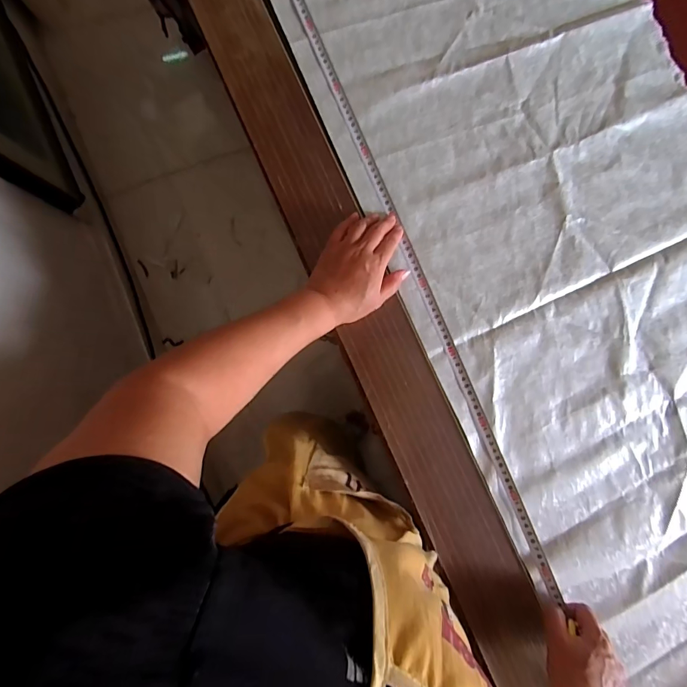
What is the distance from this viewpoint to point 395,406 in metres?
0.51

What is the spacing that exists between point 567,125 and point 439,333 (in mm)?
368

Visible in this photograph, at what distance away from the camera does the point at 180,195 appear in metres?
1.30

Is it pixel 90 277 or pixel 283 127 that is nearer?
pixel 283 127

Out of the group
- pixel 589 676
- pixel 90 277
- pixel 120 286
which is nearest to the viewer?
pixel 589 676

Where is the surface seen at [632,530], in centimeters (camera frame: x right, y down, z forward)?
(37.9, 24.4, 50.5)

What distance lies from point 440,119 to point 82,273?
91.2 centimetres

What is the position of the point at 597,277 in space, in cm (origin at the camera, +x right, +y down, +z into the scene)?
(36.1, -9.4, 52.6)

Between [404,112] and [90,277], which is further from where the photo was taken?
[90,277]

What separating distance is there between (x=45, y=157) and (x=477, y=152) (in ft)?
3.60

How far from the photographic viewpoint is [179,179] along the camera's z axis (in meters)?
1.28

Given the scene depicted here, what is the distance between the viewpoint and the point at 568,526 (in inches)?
19.95

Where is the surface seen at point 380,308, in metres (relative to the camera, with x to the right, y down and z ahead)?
(0.051, -0.047, 0.519)

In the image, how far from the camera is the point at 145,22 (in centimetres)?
173.8

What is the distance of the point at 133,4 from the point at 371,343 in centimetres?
205.3

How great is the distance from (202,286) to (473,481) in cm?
112.8

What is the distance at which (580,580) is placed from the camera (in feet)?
1.65

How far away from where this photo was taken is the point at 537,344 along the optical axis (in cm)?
52.1

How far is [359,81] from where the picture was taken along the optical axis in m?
0.53

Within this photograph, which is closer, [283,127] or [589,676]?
[589,676]

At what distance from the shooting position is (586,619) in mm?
463

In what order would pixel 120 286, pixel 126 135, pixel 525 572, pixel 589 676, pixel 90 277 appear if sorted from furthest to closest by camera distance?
pixel 126 135, pixel 120 286, pixel 90 277, pixel 525 572, pixel 589 676

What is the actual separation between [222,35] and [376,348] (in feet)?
1.55
